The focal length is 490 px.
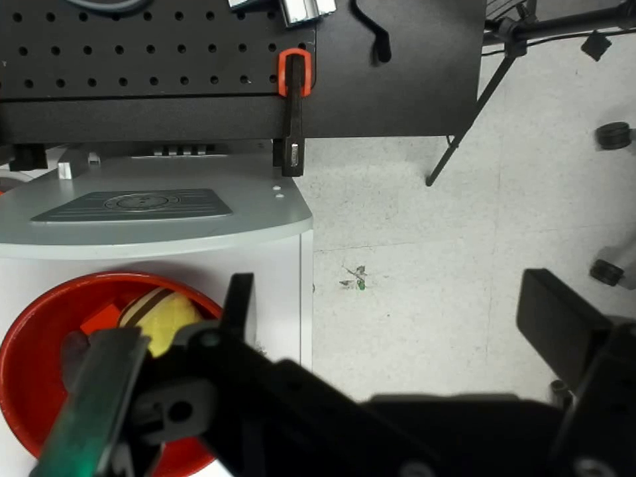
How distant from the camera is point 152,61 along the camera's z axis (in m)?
0.404

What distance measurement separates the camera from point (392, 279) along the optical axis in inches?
50.33

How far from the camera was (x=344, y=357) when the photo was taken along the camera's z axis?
1336mm

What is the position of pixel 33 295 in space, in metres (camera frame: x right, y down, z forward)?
(-0.197, 0.040, 0.330)

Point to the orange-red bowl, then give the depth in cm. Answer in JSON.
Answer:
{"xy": [33, 377], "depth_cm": 31.8}

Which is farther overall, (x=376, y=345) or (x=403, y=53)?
(x=376, y=345)

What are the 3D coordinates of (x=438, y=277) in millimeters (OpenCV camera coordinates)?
(319, 104, 1295)

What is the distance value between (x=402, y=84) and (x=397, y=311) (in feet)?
3.075

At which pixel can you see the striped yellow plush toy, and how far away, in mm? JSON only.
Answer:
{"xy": [165, 317], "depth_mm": 290}

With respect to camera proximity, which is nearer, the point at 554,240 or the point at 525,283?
the point at 525,283

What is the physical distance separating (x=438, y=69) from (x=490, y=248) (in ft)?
3.038

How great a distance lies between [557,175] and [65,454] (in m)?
1.354

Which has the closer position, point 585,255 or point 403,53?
point 403,53

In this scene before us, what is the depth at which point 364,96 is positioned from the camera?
0.447 metres

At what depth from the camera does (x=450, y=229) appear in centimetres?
125.6

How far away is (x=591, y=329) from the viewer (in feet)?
0.422

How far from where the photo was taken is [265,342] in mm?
365

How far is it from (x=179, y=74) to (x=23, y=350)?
246mm

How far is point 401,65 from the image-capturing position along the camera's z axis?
0.442 meters
